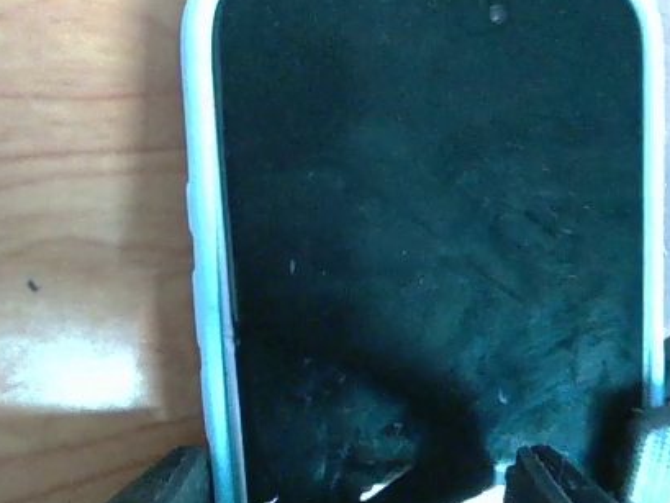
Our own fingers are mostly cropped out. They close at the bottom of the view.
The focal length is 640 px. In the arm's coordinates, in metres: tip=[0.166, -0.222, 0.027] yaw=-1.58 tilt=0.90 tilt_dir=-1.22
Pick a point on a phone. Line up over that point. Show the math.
Phone: at (426, 176)
Going straight down, the gripper lands at: (362, 485)
Error right in the picture: about 0.013 m
Error up in the picture: about 0.045 m
Picture right, in the arm's axes = (cos(yaw), sin(yaw)) = (cos(-1.58), sin(-1.58)) = (-0.009, -1.000)
Picture up, in the arm's axes = (-sin(yaw), cos(yaw)) = (1.000, -0.009)
Move = error right * picture right + error up * picture up = 0.013 * (-0.009, -1.000) + 0.045 * (1.000, -0.009) = (0.045, -0.013) m
New position = tip + move = (0.166, -0.222) + (0.045, -0.013) = (0.211, -0.235) m
Length of the move = sqrt(0.045^2 + (-0.013)^2) = 0.047 m
Lined up to begin with (within 0.02 m)? 0.047 >= 0.02, so no
